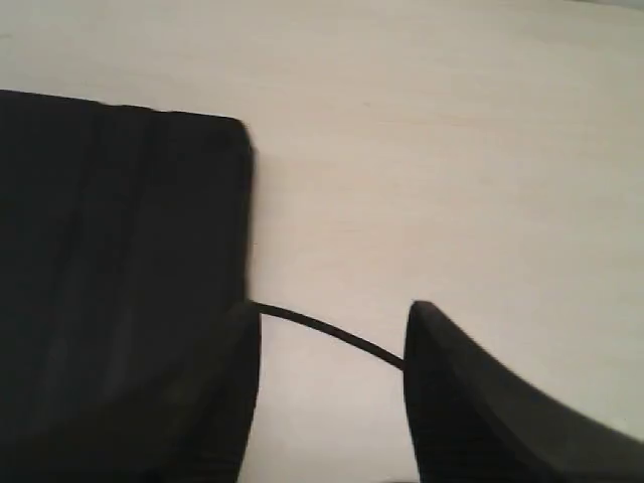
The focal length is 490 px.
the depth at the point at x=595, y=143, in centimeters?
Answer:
The camera is 46.8 centimeters from the point at x=595, y=143.
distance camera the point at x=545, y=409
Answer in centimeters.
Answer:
It's roughly 7.3 centimeters from the lens.
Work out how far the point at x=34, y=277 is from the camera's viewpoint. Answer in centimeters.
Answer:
Somewhere near 30.5 centimeters.
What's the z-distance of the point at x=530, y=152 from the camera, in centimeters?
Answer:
It's 45.7 centimeters away.
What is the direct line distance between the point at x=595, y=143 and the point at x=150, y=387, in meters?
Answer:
I get 0.492 meters.
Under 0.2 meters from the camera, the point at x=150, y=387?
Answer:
yes
